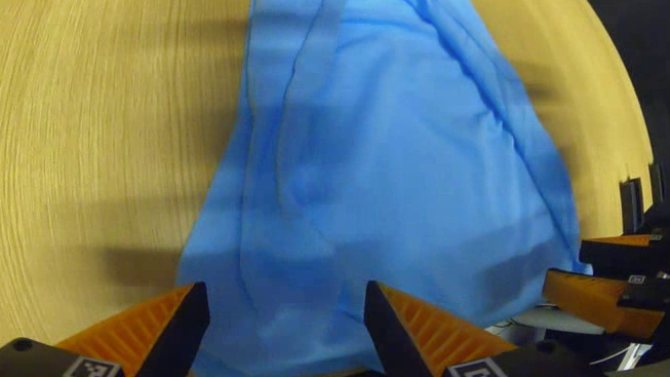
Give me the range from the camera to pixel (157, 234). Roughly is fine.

Roughly 7 in.

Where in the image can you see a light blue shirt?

(371, 125)

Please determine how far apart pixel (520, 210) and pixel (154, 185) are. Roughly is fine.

~11 in

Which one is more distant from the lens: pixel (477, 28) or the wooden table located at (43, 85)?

Pixel (477, 28) is deeper.

